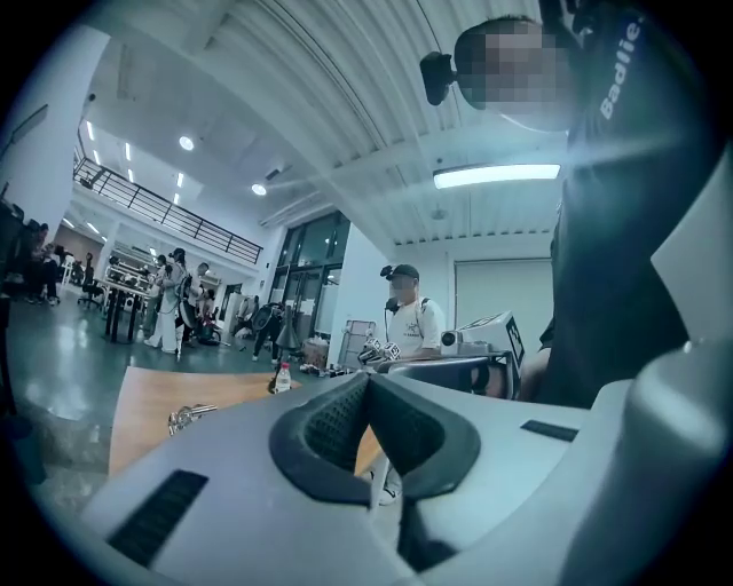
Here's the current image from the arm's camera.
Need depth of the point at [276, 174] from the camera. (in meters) 4.064m, roughly.
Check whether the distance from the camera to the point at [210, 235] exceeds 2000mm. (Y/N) Y
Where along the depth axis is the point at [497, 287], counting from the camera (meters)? It's roughly 2.417m from the lens.
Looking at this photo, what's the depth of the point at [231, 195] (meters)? The point at [231, 195] sits about 4.773m away.
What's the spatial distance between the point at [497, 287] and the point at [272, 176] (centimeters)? It's about 606.7cm.
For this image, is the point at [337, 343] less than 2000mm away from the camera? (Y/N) N
